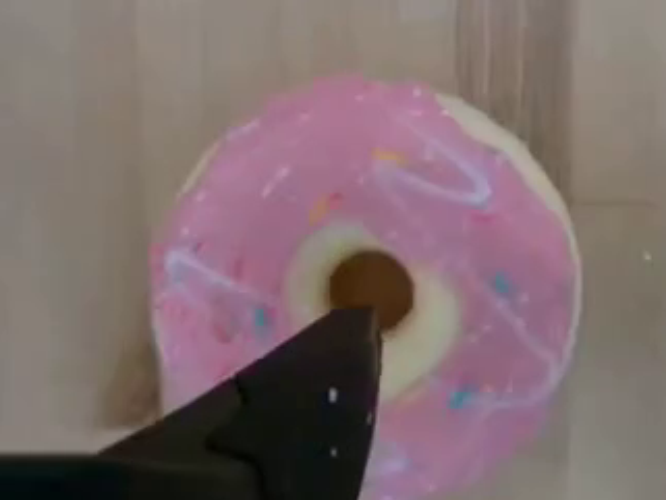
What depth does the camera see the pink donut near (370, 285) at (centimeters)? 14.4 centimeters
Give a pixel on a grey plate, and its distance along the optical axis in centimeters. no grey plate in this image
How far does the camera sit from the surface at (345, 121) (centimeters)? 13.7 centimeters
